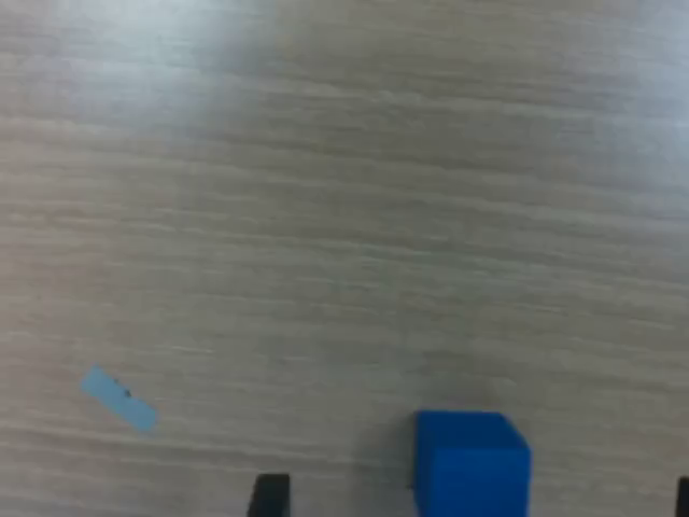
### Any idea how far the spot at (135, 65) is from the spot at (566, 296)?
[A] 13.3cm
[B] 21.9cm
[A] 13.3cm

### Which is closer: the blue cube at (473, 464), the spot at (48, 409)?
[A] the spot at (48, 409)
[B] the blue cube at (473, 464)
[B] the blue cube at (473, 464)

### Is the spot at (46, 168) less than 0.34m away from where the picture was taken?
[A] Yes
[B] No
[A] Yes

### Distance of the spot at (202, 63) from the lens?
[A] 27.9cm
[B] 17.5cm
[B] 17.5cm

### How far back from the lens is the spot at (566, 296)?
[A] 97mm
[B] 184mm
[B] 184mm

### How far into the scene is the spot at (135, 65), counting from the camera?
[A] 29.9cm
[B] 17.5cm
[B] 17.5cm

